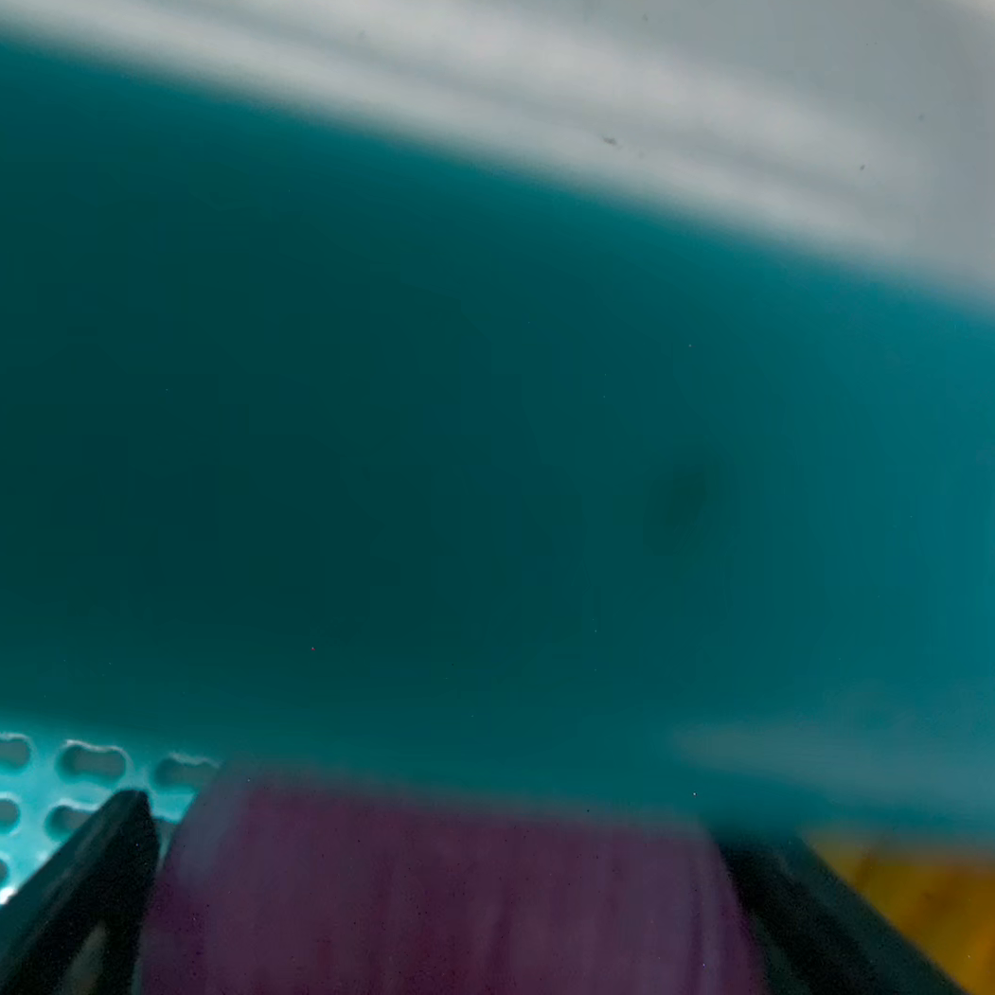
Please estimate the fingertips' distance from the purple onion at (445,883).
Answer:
3.2 centimetres.
